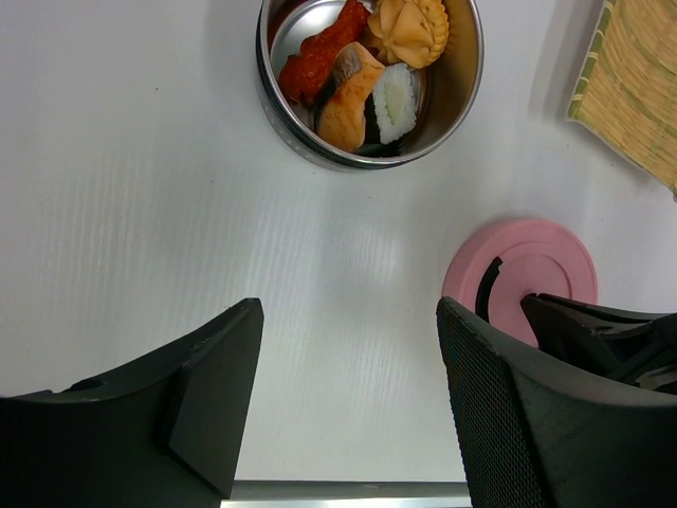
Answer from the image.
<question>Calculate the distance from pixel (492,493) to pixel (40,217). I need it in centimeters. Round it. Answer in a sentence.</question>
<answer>The distance is about 26cm.</answer>
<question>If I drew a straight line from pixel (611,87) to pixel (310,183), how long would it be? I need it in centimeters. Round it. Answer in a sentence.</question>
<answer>That's roughly 23cm.</answer>
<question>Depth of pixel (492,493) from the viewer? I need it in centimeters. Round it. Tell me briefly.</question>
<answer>9cm.</answer>
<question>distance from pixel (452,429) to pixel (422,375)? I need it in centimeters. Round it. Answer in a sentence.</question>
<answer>It comes to 5cm.</answer>
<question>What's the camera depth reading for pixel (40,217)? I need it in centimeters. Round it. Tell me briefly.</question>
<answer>Depth: 23cm.</answer>
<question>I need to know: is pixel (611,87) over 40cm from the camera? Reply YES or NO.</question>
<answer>NO</answer>
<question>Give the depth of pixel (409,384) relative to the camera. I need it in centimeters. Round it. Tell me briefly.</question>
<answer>Depth: 30cm.</answer>
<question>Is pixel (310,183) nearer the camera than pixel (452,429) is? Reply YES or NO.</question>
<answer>YES</answer>
